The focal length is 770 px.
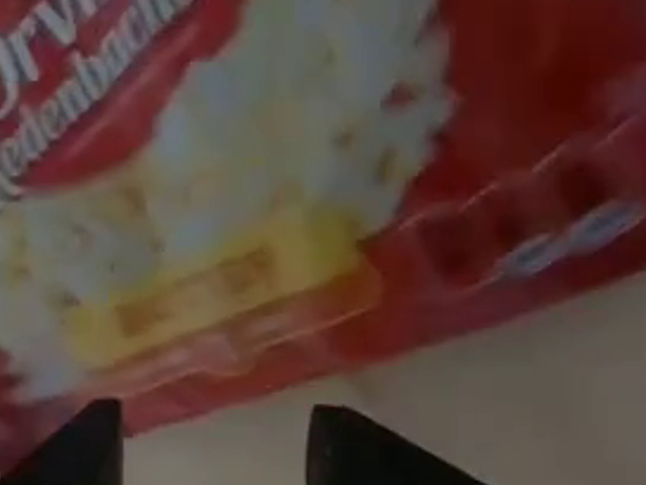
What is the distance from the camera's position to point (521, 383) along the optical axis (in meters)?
0.15

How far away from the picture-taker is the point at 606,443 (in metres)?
0.14

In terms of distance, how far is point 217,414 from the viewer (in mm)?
165

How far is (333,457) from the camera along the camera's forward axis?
0.09 metres

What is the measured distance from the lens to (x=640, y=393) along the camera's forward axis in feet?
0.47

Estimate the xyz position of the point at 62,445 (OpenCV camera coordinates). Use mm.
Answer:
(-29, 23, 82)

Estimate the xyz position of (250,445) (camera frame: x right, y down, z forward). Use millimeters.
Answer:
(-16, 44, 164)

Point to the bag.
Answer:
(248, 158)

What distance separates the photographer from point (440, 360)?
150 mm

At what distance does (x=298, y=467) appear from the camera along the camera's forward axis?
162mm

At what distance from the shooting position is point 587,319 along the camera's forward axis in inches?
5.57

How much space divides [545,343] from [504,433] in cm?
1.9
